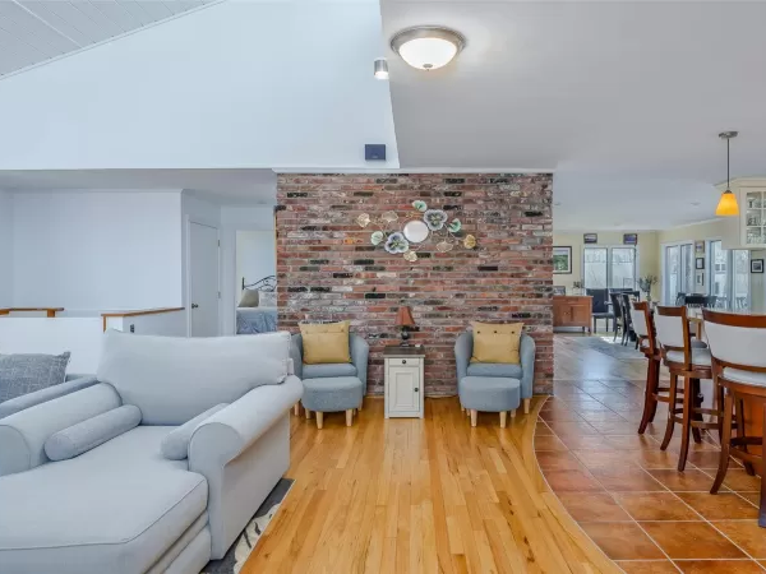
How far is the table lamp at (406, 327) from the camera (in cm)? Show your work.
Edge pixels: (400, 306), (409, 344)
Physical size ≈ 38.1 cm
Size in the image = √((409 − 400)² + (344 − 306)²) = 39 px
Focal length ≈ 500 px
Depth = focal length × physical size / size in the image = 500 × 38.1 / 39 = 488.5 cm
